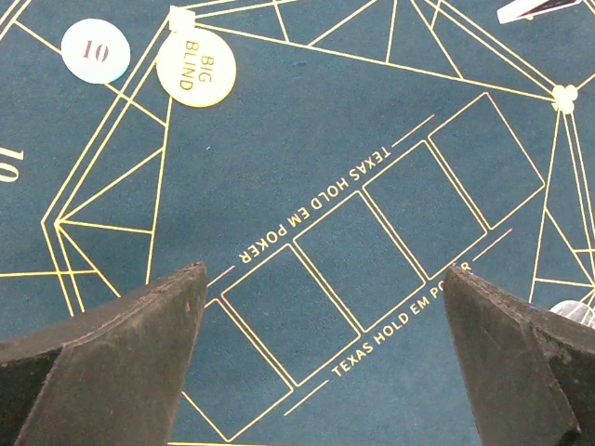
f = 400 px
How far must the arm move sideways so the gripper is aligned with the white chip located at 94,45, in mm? From here, 149 mm left.
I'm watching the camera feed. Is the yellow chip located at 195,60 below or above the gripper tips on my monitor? In the picture, the yellow chip located at 195,60 is above the gripper tips.
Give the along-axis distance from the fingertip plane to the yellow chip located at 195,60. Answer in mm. Something like 173 mm.
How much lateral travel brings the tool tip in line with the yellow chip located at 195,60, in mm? Estimate: 87 mm left.
